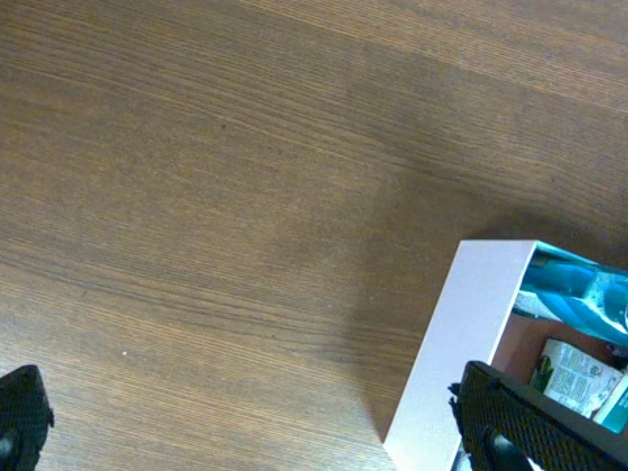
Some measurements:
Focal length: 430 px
Measured along the approach axis, the fingertips are short of the box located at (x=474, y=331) by 16.7cm.
To line the gripper up with the box, it needs to move 15.3cm right.
